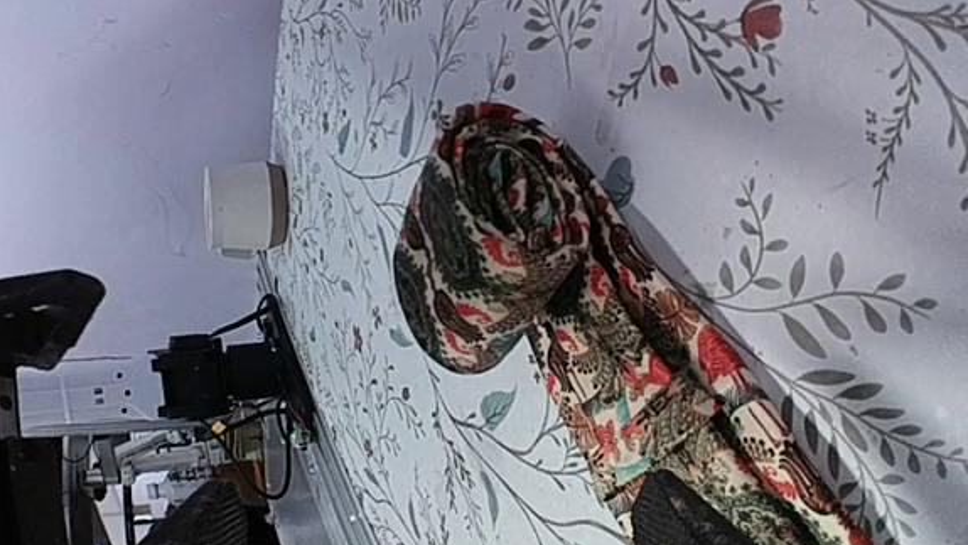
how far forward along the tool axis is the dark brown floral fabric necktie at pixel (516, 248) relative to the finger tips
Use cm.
5.7 cm.

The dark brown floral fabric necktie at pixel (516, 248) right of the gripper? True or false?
True.

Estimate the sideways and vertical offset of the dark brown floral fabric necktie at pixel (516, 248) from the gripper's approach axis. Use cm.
Right 1.9 cm and up 2.1 cm.

